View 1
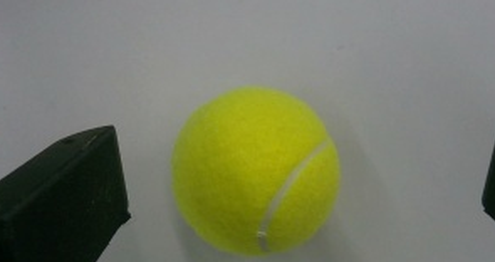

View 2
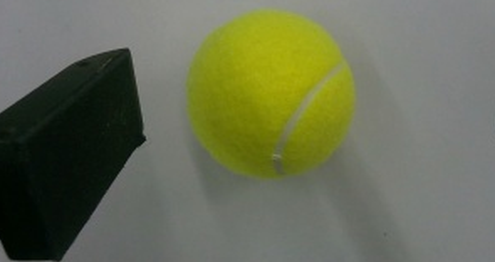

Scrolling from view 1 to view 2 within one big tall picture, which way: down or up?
Down
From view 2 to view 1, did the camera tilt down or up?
Up
